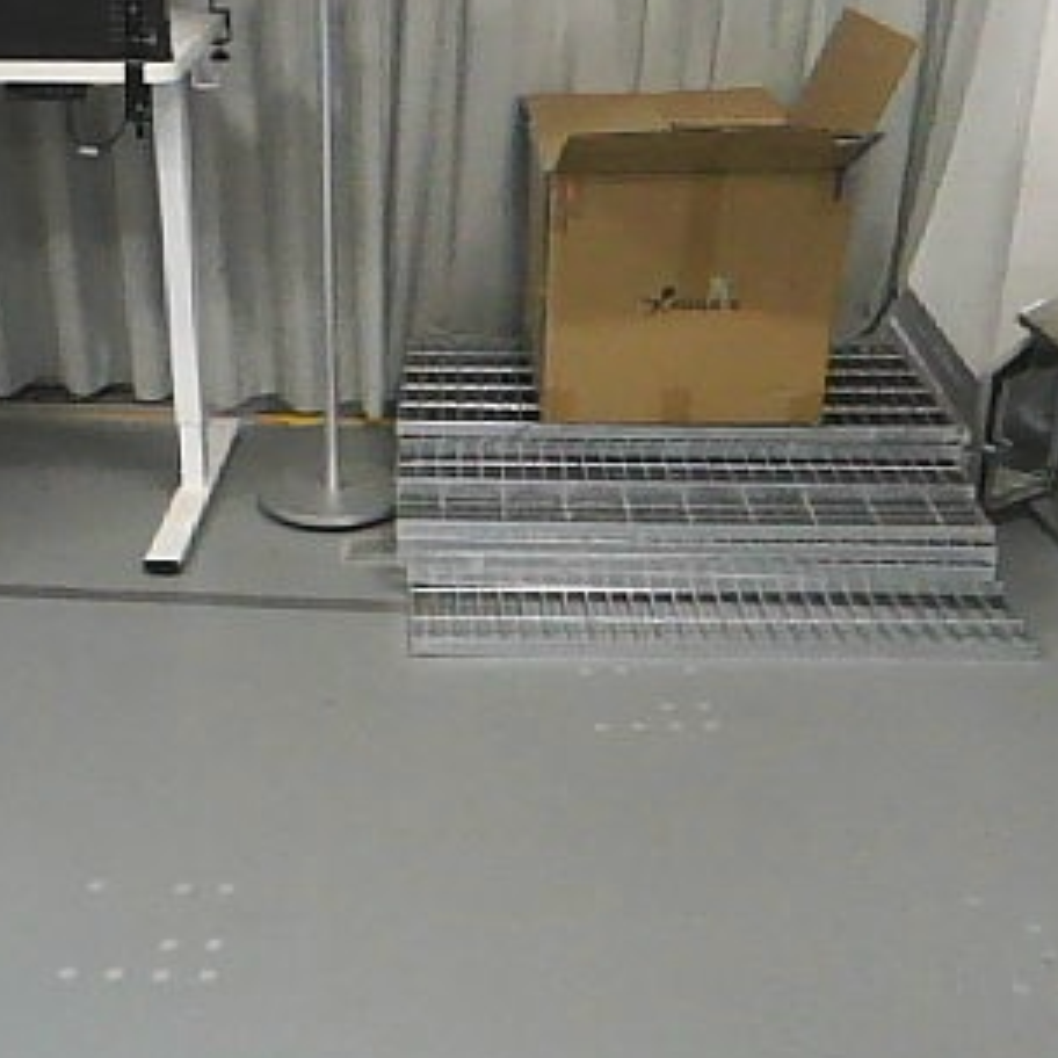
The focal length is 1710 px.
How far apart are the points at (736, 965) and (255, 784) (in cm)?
68.8
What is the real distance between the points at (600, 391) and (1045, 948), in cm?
121.0
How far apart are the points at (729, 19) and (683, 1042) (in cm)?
212.8
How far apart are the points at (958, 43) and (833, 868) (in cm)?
182.7
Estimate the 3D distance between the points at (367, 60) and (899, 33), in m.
1.013
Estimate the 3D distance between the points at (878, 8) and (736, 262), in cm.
68.8
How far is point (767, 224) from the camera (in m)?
2.809
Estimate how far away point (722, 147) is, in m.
2.749
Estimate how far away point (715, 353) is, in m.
2.908
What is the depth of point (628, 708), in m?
2.517
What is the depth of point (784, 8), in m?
3.236
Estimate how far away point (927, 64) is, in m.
3.249
